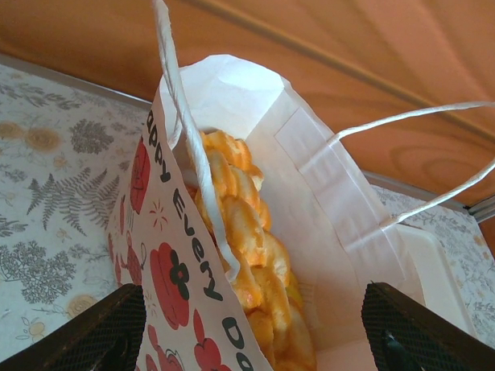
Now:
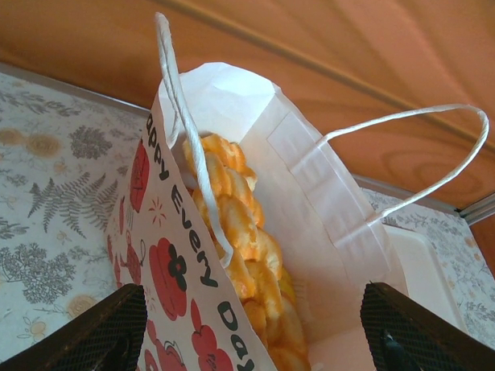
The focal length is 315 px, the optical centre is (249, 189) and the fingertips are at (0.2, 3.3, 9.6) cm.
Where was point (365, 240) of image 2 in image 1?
[378, 245]
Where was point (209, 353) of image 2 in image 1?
[213, 368]
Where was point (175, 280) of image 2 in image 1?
[177, 288]
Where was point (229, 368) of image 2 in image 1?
out of view
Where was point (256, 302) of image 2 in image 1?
[262, 312]
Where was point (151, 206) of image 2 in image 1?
[152, 208]
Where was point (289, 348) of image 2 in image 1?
[297, 361]
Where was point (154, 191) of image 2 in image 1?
[155, 193]
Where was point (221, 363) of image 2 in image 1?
out of view
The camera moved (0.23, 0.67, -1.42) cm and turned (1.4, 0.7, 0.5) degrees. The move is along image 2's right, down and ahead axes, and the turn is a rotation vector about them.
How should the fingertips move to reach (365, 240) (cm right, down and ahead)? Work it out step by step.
Match in image 1: (378, 245)
Lens distortion: small
Corrected for the turn = (378, 245) rotated by (-1.4, -0.7, -0.5) degrees = (375, 252)
Disparity in y = 252 - 240 = 12 px
Pixels from centre = 252 - 189 = 63 px
Depth = (focal length × move down - pixels from centre × move ahead) / disparity = (315 × 0.67 - 63 × (-1.42)) / 12 = (211.05 - (-89.46)) / 12 = 300.51 / 12 = 25.0 cm
Right of the camera = (x - centre x) × depth / focal length = (365 - 249) × 25.0 / 315 = 9.2 cm
Down from the camera = (y - centre y) × depth / focal length = (240 - 189) × 25.0 / 315 = 4.0 cm
Offset = (right, down, depth) - fingertips = (9.2, 4.0, 25.0) - (0.2, 3.3, 9.6) = (9.0, 0.7, 15.4) cm
Between the fingers? no
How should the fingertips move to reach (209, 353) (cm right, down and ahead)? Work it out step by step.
Match in image 1: (213, 368)
Lens distortion: small
Corrected for the turn = (213, 368) rotated by (-1.4, -0.7, -0.5) degrees = (210, 379)
Disparity in y = 379 - 353 = 26 px
Pixels from centre = 379 - 189 = 190 px
Depth = (focal length × move down - pixels from centre × move ahead) / disparity = (315 × 0.67 - 190 × (-1.42)) / 26 = (211.05 - (-269.8)) / 26 = 480.85 / 26 = 18.5 cm
Right of the camera = (x - centre x) × depth / focal length = (209 - 249) × 18.5 / 315 = -2.3 cm
Down from the camera = (y - centre y) × depth / focal length = (353 - 189) × 18.5 / 315 = 9.6 cm
Offset = (right, down, depth) - fingertips = (-2.3, 9.6, 18.5) - (0.2, 3.3, 9.6) = (-2.5, 6.3, 8.9) cm
Between the fingers? no
